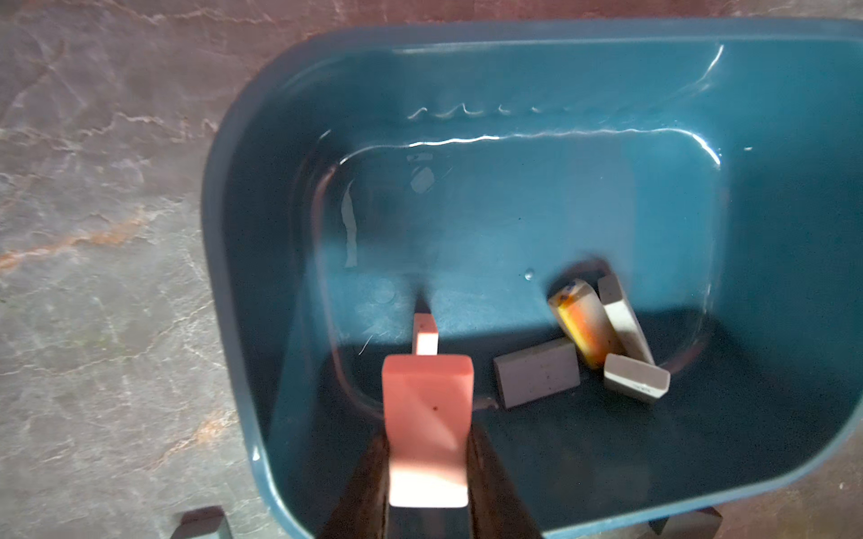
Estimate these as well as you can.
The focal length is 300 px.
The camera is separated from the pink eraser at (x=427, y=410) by 8.4 cm.
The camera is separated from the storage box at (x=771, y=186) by 14.7 cm.
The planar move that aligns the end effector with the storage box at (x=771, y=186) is 16.7 cm to the right and 5.5 cm up.
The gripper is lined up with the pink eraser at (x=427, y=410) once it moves 0.0 cm to the left and 1.7 cm up.
